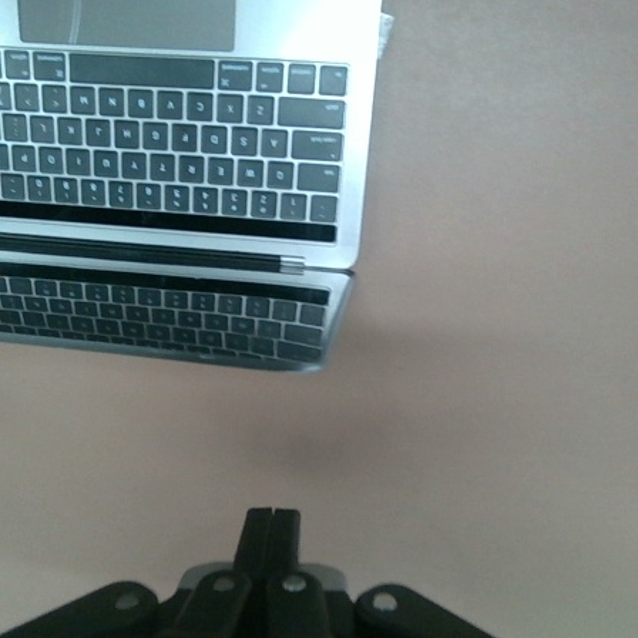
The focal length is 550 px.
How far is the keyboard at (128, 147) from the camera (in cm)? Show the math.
True span ≈ 10.0 cm
Endpoints: (124, 224), (134, 56)
Span in the image = √((134 - 124)² + (224 - 56)²) = 168 px
Distance = focal length · true span / span in the image = 550 · 10.0 / 168 = 32.7 cm
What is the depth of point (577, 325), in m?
0.349
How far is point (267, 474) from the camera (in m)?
0.401
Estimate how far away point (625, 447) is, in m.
0.366
